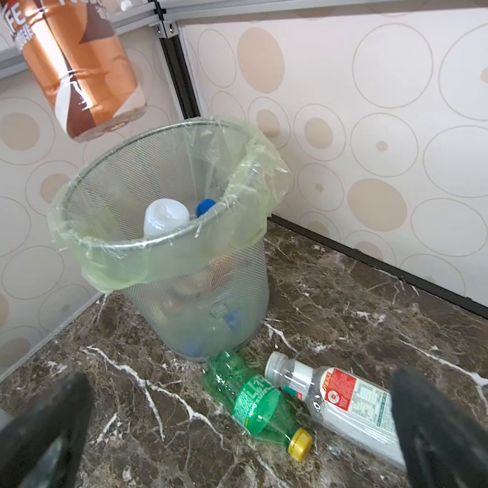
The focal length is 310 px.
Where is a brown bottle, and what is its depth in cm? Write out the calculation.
Position in the image: (55, 14)
Endpoints: (16, 46), (104, 7)
Size in the image = sqrt((104 - 16)^2 + (46 - 7)^2) = 96 px
Real size: about 5.5 cm
Distance from the camera = focal length * real size / size in the image = 310 * 5.5 / 96 = 17.8 cm
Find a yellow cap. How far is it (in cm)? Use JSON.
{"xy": [301, 443], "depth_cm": 36.2}
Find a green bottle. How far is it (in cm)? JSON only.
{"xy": [233, 383], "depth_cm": 41.2}
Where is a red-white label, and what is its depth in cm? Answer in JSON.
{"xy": [338, 389], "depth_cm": 38.2}
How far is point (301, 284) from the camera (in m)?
0.576
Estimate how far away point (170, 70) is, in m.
0.679
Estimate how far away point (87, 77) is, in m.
0.181
